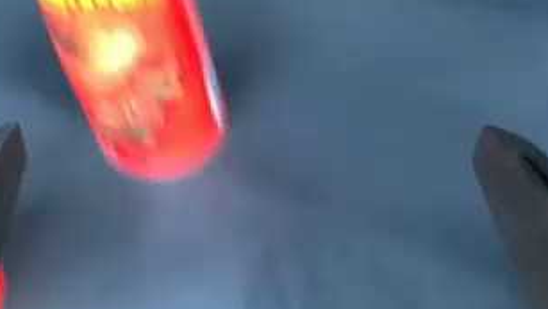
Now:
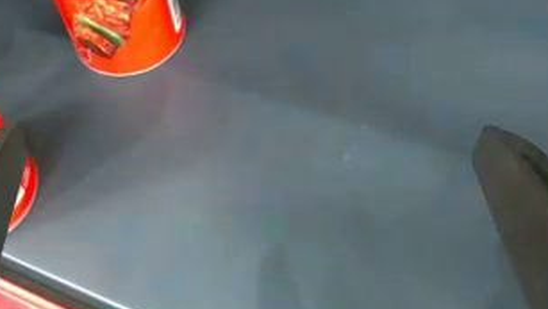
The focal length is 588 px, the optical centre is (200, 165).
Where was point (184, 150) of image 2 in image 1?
[216, 278]
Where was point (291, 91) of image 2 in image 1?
[350, 208]
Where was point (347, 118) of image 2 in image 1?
[420, 250]
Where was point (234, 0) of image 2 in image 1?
[282, 85]
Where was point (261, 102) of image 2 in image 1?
[312, 220]
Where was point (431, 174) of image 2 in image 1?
out of view
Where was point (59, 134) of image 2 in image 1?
[66, 243]
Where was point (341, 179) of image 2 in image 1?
out of view
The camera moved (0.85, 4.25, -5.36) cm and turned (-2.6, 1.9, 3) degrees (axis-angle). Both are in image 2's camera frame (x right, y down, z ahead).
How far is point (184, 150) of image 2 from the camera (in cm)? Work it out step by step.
Same point in image 1: (216, 278)
Lens distortion: small
With the camera's turn undone = (216, 278) rotated by (2.6, -1.9, -3) degrees = (202, 250)
Parallax in y = 250 - 150 = 100 px
Pixels from centre = 250 - 165 = 85 px
Depth = (focal length · move down - pixels from centre · move ahead) / parallax = (588 · 4.25 - 85 · (-5.36)) / 100 = (2499 - (-455.6)) / 100 = 2954.6 / 100 = 29.5 cm
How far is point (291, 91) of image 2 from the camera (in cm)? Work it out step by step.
Same point in image 1: (350, 208)
Lens distortion: small
With the camera's turn undone = (350, 208) rotated by (2.6, -1.9, -3) degrees = (330, 174)
Parallax in y = 174 - 91 = 83 px
Pixels from centre = 174 - 165 = 9 px
Depth = (focal length · move down - pixels from centre · move ahead) / parallax = (588 · 4.25 - 9 · (-5.36)) / 83 = (2499 - (-48.24)) / 83 = 2547.24 / 83 = 30.7 cm
